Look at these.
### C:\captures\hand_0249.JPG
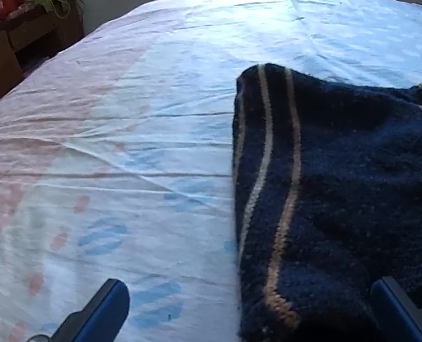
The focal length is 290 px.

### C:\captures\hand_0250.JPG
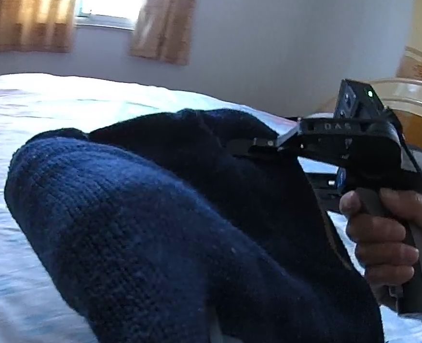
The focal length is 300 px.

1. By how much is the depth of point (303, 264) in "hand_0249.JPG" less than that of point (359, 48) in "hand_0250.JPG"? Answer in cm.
151.3
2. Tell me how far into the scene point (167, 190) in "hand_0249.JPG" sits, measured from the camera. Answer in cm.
17.4
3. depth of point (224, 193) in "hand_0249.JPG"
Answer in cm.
16.5
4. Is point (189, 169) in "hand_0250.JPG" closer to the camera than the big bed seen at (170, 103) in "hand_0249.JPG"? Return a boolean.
true
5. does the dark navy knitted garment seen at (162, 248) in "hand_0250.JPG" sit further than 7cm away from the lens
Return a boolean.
true
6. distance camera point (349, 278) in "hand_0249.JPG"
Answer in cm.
9.7
